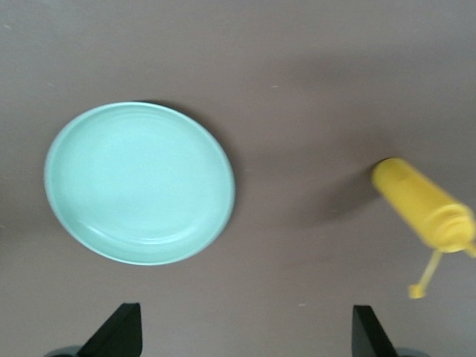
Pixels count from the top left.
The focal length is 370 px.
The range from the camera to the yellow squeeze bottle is 333 millimetres.
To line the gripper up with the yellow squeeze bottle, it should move 164 millimetres to the right and 0 millimetres up.
